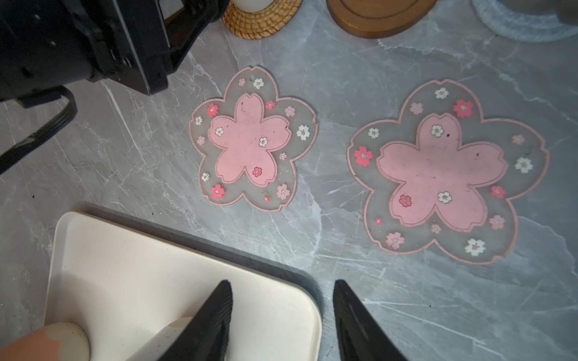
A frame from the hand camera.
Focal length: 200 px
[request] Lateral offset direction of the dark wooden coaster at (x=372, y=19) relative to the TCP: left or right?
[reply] right
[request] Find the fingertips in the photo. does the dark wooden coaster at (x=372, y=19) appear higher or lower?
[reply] higher
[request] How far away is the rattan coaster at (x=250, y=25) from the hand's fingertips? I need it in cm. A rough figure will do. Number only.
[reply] 25
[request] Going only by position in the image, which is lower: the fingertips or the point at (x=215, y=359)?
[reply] the point at (x=215, y=359)
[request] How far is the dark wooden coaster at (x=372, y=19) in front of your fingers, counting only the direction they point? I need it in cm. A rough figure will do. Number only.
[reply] 17
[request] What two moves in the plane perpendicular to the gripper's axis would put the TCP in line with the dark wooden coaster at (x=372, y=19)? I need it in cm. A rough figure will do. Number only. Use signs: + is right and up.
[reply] [9, 12]
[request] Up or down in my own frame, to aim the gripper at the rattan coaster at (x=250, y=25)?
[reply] up
